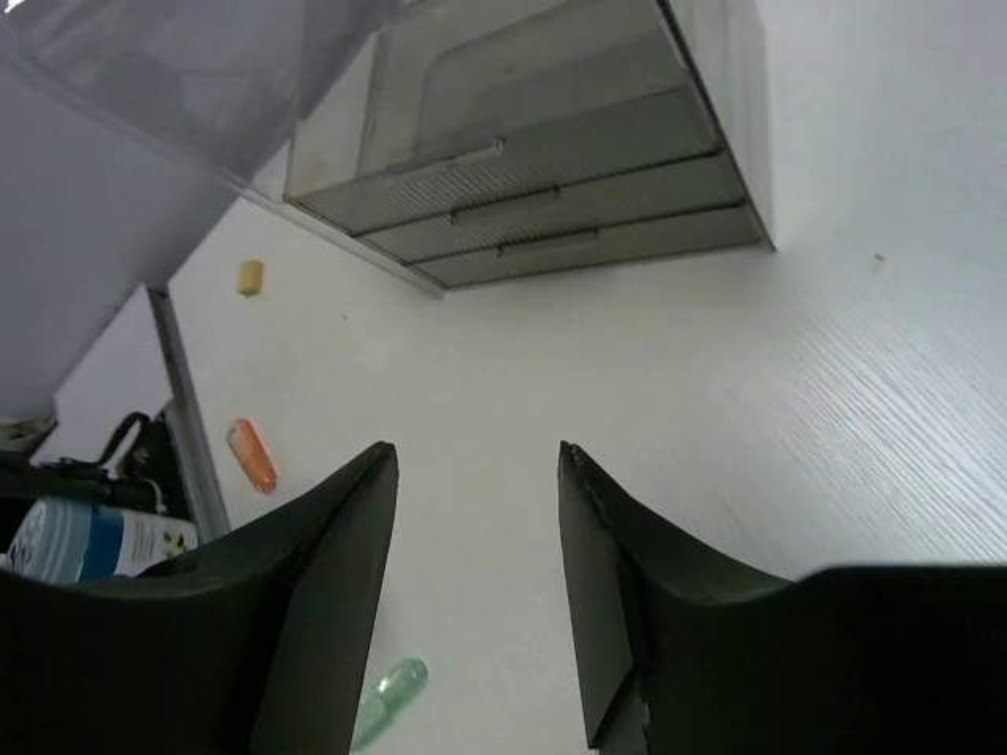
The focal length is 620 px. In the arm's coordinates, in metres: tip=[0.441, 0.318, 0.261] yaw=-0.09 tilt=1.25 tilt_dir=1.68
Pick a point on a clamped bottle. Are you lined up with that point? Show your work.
Clamped bottle: pixel (79, 545)
Going straight down, the gripper lands at: (718, 526)
Offset right in the picture ≈ -0.239 m
Offset up in the picture ≈ -0.016 m
Picture right, in the arm's axes = (cos(yaw), sin(yaw)) = (cos(-0.09), sin(-0.09)) = (0.996, -0.090)
Picture up, in the arm's axes = (-sin(yaw), cos(yaw)) = (0.090, 0.996)
Move = offset right × picture right + offset up × picture up = -0.239 × (0.996, -0.090) + (-0.016) × (0.090, 0.996) = (-0.239, 0.006) m
Target = tip + move = (0.441, 0.318) + (-0.239, 0.006) = (0.202, 0.324) m
Length of the move = √((-0.239)² + 0.006²) = 0.239 m
Lined up (within 0.02 m)? 0.239 ≥ 0.02, so no
